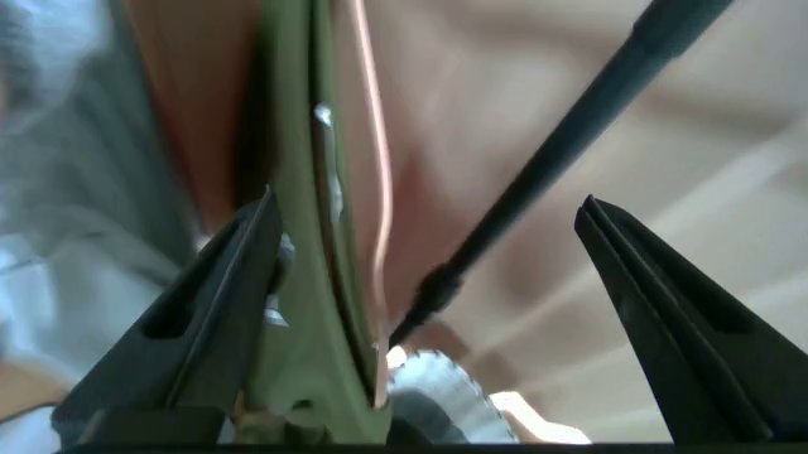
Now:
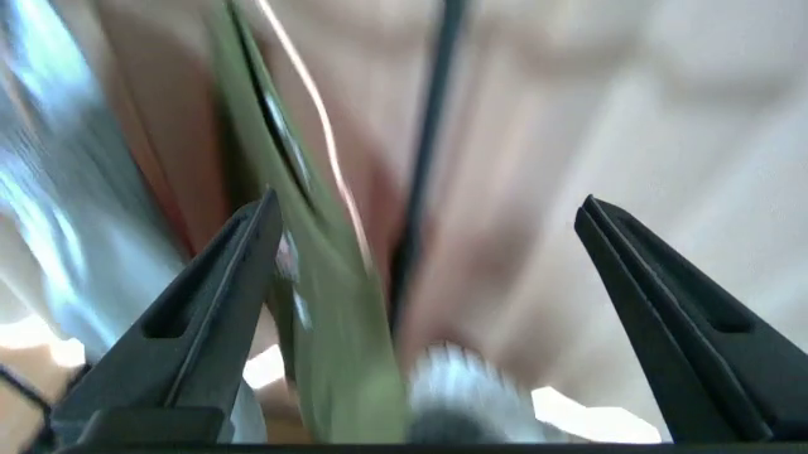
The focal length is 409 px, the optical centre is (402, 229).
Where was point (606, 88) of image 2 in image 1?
[705, 170]
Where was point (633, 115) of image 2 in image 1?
[718, 202]
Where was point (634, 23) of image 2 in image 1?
[775, 114]
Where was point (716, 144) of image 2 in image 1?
[790, 251]
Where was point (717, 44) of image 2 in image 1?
out of view
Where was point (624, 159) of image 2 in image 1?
[686, 238]
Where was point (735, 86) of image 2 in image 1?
out of view
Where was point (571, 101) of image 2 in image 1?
[660, 171]
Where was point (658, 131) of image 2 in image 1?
[736, 223]
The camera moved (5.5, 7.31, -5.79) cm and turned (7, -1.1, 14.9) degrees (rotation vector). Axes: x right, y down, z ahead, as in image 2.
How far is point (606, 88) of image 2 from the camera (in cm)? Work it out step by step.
In image 1: (705, 170)
Lens distortion: small
Without the rotation = (705, 170) rotated by (-7, 1.1, -14.9) degrees = (692, 143)
Parallax in x = 692 - 606 = 86 px
Pixels from centre = 692 - 402 = 290 px
Depth = (focal length * move right - pixels from centre * move ahead) / parallax = (409 * 5.5 - 290 * (-5.79)) / 86 = (2249.5 - (-1679.1)) / 86 = 3928.6 / 86 = 45.7 cm
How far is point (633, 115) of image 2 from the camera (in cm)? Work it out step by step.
In image 1: (718, 202)
Lens distortion: small
Without the rotation = (718, 202) rotated by (-7, 1.1, -14.9) degrees = (715, 170)
Parallax in x = 715 - 633 = 82 px
Pixels from centre = 715 - 402 = 313 px
Depth = (focal length * move right - pixels from centre * move ahead) / parallax = (409 * 5.5 - 313 * (-5.79)) / 82 = (2249.5 - (-1812.27)) / 82 = 4061.77 / 82 = 49.5 cm
